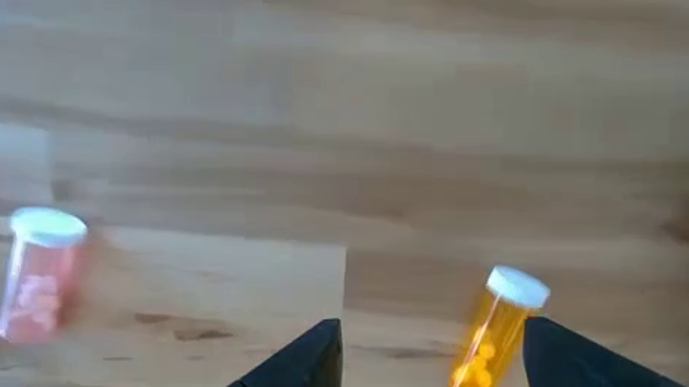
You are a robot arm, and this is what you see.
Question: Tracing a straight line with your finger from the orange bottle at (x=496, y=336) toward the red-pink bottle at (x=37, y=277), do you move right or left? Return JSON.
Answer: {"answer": "left"}

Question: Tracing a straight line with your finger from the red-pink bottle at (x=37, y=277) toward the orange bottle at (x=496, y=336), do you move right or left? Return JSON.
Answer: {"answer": "right"}

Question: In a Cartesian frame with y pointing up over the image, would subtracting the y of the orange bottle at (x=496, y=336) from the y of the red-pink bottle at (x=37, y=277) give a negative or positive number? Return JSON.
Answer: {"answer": "positive"}

